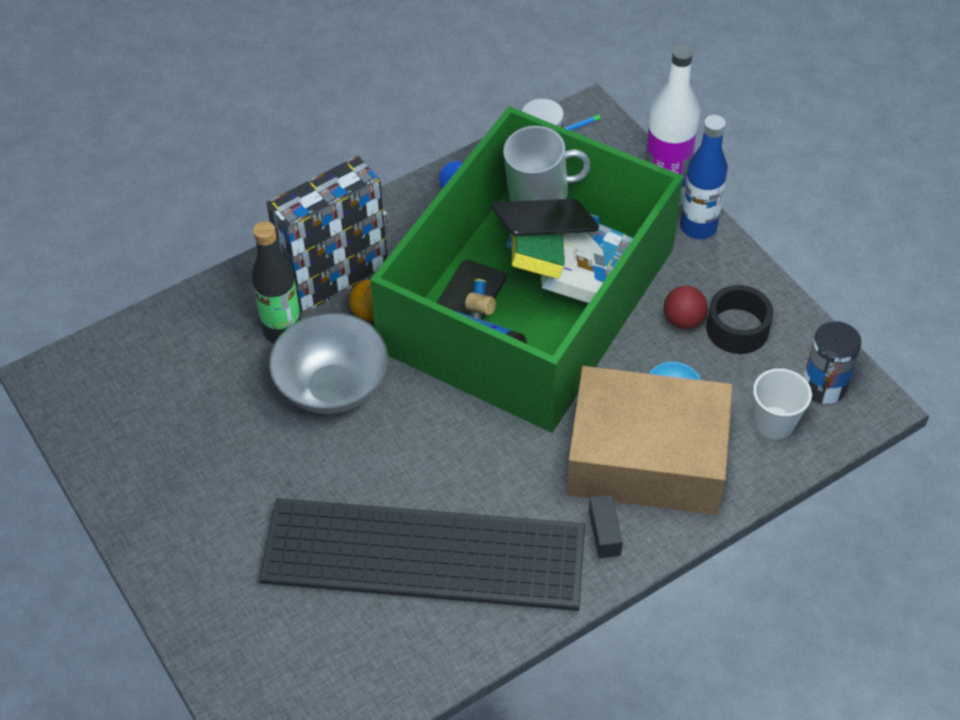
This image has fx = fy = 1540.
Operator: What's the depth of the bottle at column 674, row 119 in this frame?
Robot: Close to 233 centimeters.
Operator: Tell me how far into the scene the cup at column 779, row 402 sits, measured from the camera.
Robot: Somewhere near 224 centimeters.
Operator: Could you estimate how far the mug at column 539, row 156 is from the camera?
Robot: I'd estimate 238 centimeters.
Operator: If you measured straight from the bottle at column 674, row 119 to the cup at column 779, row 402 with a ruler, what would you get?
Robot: About 46 centimeters apart.
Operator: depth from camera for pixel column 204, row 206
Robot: About 372 centimeters.
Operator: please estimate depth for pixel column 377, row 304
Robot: The camera is 222 centimeters from pixel column 377, row 304.
